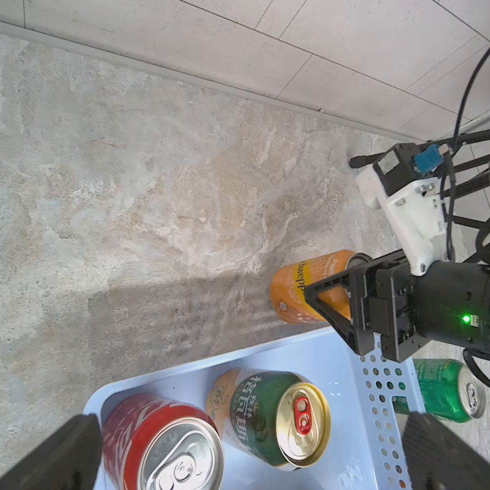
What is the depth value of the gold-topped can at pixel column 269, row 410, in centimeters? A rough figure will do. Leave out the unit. 24
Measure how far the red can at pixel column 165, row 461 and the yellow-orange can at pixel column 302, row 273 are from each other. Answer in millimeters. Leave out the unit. 204
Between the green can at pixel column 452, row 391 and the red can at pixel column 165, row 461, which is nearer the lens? red can
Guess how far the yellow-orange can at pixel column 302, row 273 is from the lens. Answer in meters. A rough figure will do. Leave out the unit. 0.34
